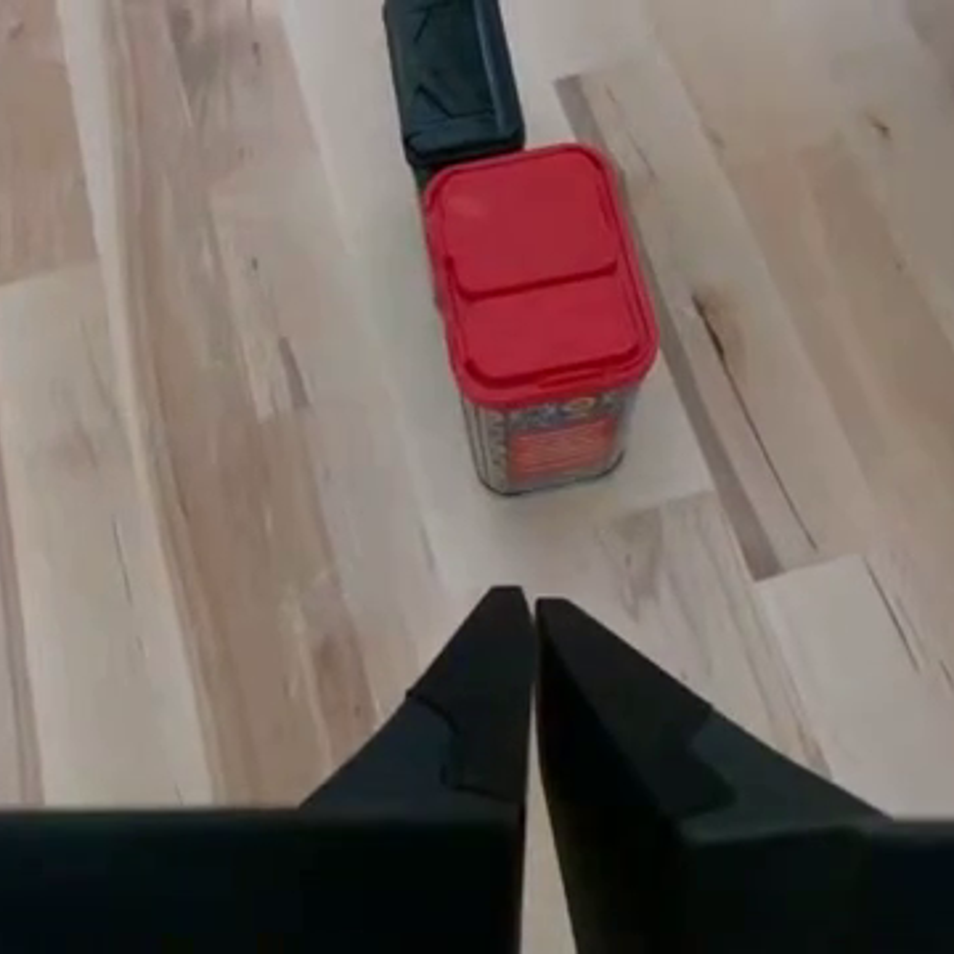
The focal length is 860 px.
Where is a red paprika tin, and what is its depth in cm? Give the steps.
Position in the image: (528, 229)
Opposite edges: (449, 339), (648, 294)
Span in the image = sqrt((648 - 449)**2 + (339 - 294)**2) = 204 px
Physical span ~ 4.7 cm
Distance = focal length * physical span / span in the image = 860 * 4.7 / 204 = 19.8 cm
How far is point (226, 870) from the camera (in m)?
0.035
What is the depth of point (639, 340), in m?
0.196
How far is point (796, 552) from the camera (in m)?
0.259
